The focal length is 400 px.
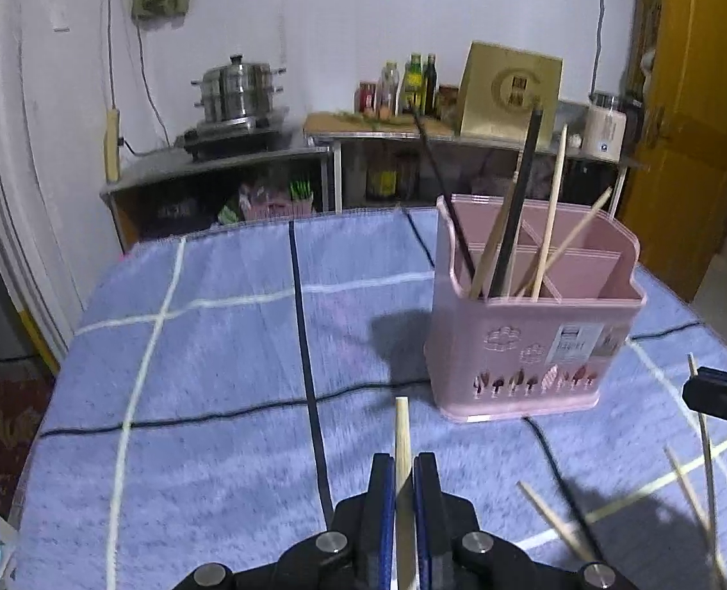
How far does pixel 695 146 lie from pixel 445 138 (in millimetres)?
1161

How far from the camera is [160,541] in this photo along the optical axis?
197mm

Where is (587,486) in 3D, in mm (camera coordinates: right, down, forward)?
(158, 132, 222)

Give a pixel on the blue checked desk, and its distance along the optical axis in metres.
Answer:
(207, 377), 0.321 metres

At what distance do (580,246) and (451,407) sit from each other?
0.583ft

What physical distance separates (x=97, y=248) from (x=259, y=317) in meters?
0.972

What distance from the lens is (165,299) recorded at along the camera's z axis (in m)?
0.423

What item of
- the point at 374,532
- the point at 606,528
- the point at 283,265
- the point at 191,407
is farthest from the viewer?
the point at 283,265

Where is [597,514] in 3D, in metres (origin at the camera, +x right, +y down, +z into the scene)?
(0.159, 0.145, 0.202)

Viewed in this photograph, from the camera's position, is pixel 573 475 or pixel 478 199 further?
pixel 478 199

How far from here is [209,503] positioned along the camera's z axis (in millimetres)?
222

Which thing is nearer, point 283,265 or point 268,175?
point 283,265

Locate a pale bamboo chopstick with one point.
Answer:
(403,434)

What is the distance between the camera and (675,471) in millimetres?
218

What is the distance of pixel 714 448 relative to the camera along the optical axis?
8.99 inches

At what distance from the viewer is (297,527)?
0.209m

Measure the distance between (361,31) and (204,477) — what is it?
1540 millimetres

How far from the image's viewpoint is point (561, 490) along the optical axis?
22.2 cm

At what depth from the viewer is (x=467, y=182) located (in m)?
1.525

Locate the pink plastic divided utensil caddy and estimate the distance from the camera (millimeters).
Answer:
(530, 326), 236 millimeters
